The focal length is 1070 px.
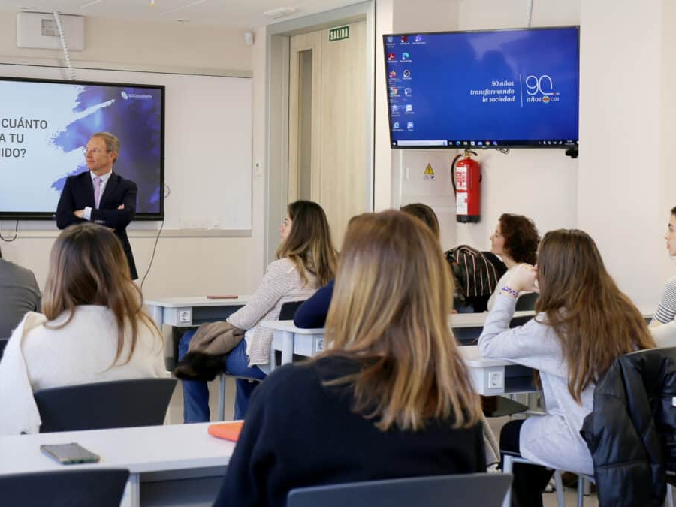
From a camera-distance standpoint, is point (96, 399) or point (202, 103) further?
point (202, 103)

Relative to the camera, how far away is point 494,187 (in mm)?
7287

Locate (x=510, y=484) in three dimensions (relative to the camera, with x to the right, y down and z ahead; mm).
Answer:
(290, 388, 1807)

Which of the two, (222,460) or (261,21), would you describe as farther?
(261,21)

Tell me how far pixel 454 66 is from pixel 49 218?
3.36 m

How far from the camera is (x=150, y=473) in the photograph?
2.23 meters

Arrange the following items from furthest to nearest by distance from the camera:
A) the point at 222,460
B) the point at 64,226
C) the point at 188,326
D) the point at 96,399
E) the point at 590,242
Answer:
the point at 64,226 → the point at 188,326 → the point at 590,242 → the point at 96,399 → the point at 222,460

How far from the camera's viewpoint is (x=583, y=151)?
6082mm

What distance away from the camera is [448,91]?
6.66 metres

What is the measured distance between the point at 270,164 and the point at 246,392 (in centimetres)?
353

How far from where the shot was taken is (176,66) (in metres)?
8.49

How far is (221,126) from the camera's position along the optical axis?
869cm

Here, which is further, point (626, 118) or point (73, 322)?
point (626, 118)

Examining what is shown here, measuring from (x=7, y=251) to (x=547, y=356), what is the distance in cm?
552

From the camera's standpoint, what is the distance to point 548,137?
640 cm

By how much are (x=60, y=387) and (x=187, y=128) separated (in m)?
6.13

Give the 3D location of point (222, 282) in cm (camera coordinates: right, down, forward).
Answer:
(-96, 24, 883)

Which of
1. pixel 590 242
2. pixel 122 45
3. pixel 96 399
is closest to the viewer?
pixel 96 399

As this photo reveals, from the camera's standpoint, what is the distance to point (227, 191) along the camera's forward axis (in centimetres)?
876

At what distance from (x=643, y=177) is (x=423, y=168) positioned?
2.02 meters

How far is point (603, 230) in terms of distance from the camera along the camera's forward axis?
5940 millimetres

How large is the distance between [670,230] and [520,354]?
1.86m

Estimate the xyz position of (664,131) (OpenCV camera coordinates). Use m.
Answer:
(1.72, -0.64, 5.68)
